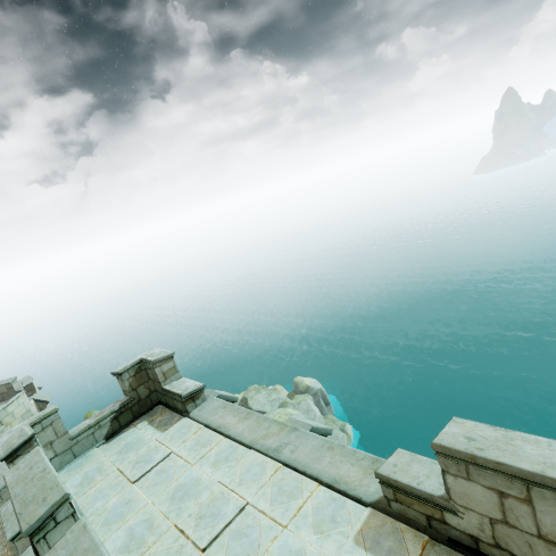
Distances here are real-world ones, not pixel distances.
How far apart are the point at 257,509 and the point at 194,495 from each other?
134 cm

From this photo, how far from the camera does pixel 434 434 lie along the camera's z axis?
44.4 meters

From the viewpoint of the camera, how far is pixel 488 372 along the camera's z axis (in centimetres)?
4981

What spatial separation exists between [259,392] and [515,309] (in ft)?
169

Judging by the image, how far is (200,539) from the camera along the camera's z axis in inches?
219

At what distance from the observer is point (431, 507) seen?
14.7ft

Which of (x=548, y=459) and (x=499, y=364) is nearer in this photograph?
(x=548, y=459)

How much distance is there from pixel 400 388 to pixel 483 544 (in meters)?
50.6

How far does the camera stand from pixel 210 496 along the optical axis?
630 cm

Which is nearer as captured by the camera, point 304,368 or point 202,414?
point 202,414

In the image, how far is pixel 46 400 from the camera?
25.9 m

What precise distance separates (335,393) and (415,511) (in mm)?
49002

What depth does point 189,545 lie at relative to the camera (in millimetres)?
5557

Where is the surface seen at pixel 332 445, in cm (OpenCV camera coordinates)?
(95, 292, 648)

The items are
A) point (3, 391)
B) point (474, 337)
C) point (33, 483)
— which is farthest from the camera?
point (474, 337)

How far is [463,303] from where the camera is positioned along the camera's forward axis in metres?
78.7

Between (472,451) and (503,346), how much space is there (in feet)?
194

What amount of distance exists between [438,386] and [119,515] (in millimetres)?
49890

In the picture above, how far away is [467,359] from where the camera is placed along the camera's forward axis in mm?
51048

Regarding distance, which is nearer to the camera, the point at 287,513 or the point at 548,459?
the point at 548,459

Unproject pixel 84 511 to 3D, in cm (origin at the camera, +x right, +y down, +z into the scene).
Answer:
(-364, 439, 699)

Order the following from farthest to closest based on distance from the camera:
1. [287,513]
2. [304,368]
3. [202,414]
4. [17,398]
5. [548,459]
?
[304,368]
[17,398]
[202,414]
[287,513]
[548,459]

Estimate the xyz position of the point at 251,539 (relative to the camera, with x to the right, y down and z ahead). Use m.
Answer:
(-0.38, 3.73, 5.34)
